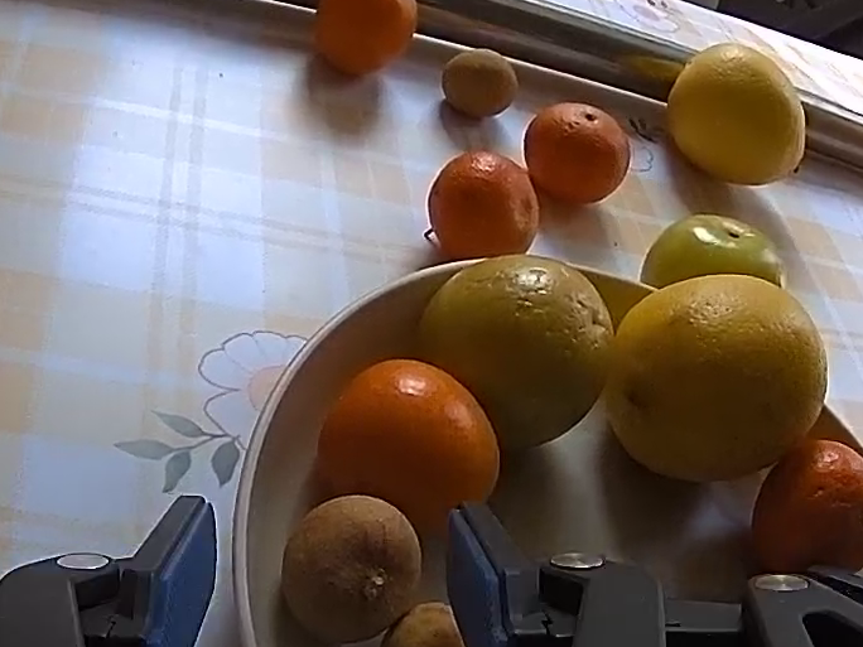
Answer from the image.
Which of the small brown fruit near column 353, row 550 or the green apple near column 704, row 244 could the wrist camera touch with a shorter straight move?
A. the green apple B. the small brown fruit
B

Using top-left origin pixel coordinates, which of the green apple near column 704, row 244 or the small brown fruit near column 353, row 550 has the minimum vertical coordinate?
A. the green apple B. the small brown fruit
A

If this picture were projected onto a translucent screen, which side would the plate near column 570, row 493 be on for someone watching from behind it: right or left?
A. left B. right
A

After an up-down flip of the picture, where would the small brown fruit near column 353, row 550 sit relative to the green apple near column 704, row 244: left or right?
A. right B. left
B

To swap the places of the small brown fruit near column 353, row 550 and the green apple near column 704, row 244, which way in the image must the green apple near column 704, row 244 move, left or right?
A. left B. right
A

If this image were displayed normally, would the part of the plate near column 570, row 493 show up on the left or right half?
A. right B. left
A

